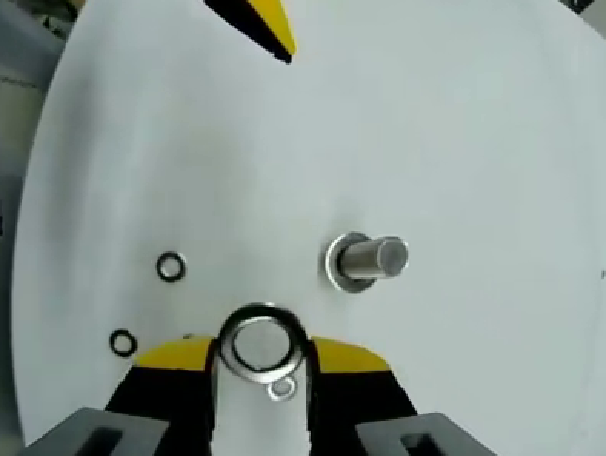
Operator: Where in the image can you see a large upright bolt? If something is missing from the image, reply 'not visible'.
Robot: (369, 261)
Operator: Give a pixel on a large washer, and its distance along the optical axis in cm. If something is missing from the image, reply 'not visible'.
Robot: (262, 341), 19.0 cm
